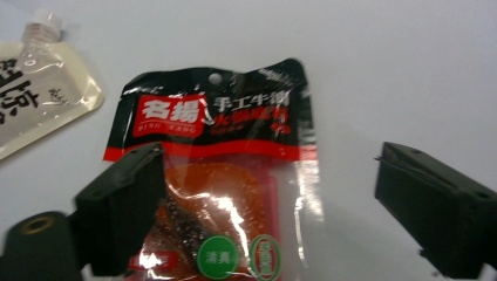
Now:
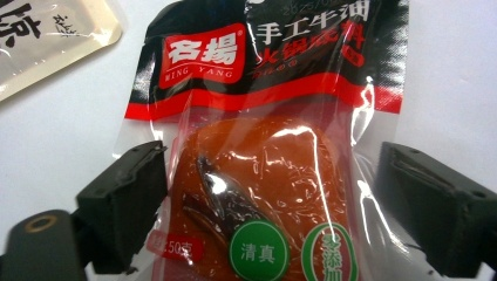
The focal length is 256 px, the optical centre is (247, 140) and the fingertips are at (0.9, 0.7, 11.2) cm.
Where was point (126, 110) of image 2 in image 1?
[104, 153]
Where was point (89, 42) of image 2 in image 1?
[78, 108]
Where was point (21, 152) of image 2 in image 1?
[18, 200]
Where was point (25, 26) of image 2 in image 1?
[25, 99]
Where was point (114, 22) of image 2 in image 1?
[97, 92]
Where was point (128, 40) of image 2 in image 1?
[108, 104]
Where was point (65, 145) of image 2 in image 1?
[55, 191]
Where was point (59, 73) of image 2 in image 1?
[52, 133]
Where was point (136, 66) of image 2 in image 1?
[113, 117]
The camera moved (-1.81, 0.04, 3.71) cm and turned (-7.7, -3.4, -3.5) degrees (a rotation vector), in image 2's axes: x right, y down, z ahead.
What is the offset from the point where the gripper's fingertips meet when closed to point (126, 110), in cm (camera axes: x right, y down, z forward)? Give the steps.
Same point in image 1: (104, 153)
Lens distortion: small
Without the rotation = (104, 153) rotated by (7.7, 3.4, 3.5) degrees = (123, 111)
Parallax in x = 123 − 126 = -3 px, too small to triangulate
Depth by eye ≈ 12.1 cm
Right of the camera = (x − centre x) × depth / focal length = (126 − 247) × 12.1 / 256 = -5.7 cm
Down from the camera = (y − centre y) × depth / focal length = (110 − 140) × 12.1 / 256 = -1.4 cm
From the fingertips = (right, down, depth) − fingertips = (-5.7, -1.4, 12.1) − (0.9, 0.7, 11.2) = (-6.6, -2.1, 0.9) cm
If I closed now, would that point be between the fingertips? no
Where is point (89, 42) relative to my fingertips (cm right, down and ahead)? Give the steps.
Same point in image 1: (78, 108)
Lens distortion: small
Without the rotation = (78, 108) rotated by (7.7, 3.4, 3.5) degrees = (98, 64)
Parallax in y = 64 − 42 = 22 px
Pixels from centre = 64 − 140 = -76 px
Depth = (focal length × move down − pixels from centre × move ahead) / parallax = (256 × 0.04 − (-76) × 3.71) / 22 = (10.24 − (-281.96)) / 22 = 292.2 / 22 = 13.3 cm
Right of the camera = (x − centre x) × depth / focal length = (89 − 247) × 13.3 / 256 = -8.2 cm
Down from the camera = (y − centre y) × depth / focal length = (42 − 140) × 13.3 / 256 = -5.1 cm
From the fingertips = (right, down, depth) − fingertips = (-8.2, -5.1, 13.3) − (0.9, 0.7, 11.2) = (-9.1, -5.8, 2.1) cm
If I closed now, would that point be between the fingertips? no
